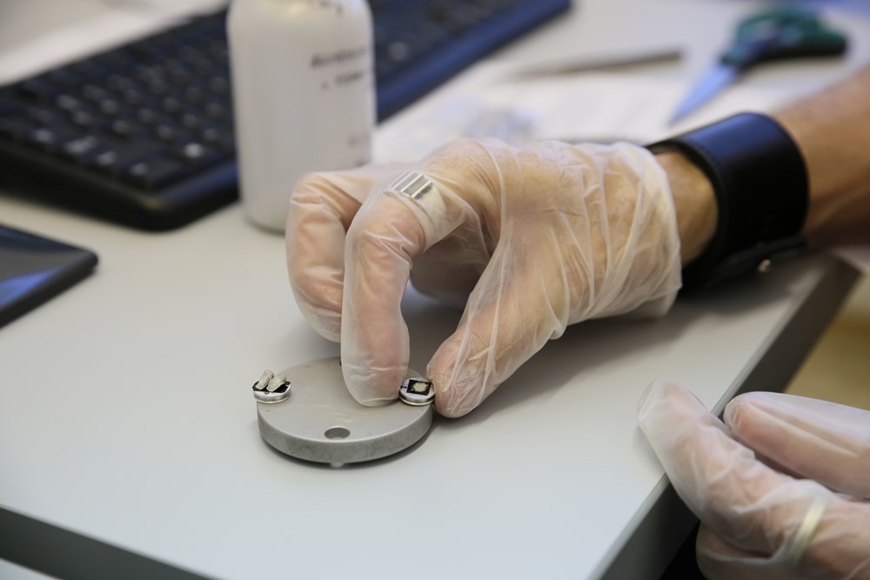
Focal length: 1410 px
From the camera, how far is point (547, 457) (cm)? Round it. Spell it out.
Forty-nine centimetres
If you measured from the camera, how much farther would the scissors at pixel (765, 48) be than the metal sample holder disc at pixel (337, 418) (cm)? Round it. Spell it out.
Thirty-five centimetres
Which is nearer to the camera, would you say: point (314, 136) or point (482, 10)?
Point (314, 136)
